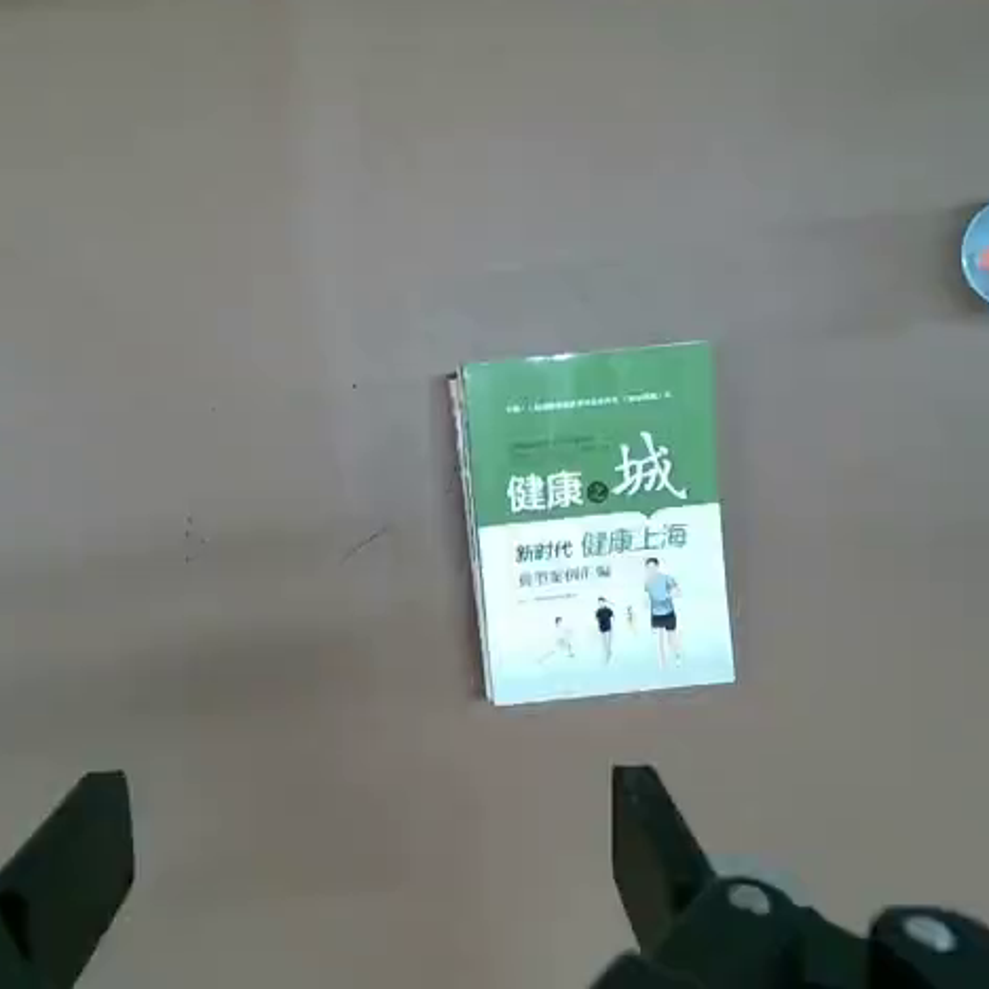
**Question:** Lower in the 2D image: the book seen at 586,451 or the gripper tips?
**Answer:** The gripper tips.

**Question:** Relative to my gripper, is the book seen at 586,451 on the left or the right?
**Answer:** Right.

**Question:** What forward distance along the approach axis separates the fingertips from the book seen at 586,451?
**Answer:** 41.5 centimetres.

